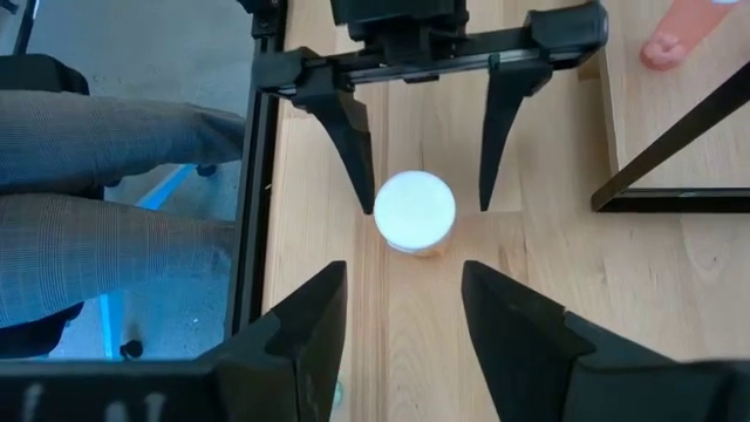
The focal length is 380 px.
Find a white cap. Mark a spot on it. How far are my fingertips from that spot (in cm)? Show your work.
Where the fingertips would meet: pixel (408, 277), depth ≈ 10.9 cm
White cap: pixel (415, 203), depth ≈ 21.4 cm
Forward = object depth − fingertip depth = 21.4 − 10.9 = 10.5 cm
Right of the fingertips ≈ 1.4 cm
Down from the fingertips ≈ -2.3 cm
Total distance = √(forward² + right² + down²) = √(10.5² + 1.4² + (-2.3)²) = 10.8 cm
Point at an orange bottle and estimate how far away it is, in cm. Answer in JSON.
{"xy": [677, 24], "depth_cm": 19.7}
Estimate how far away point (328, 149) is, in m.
0.308
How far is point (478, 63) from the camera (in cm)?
20.3
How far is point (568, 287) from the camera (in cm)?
24.6
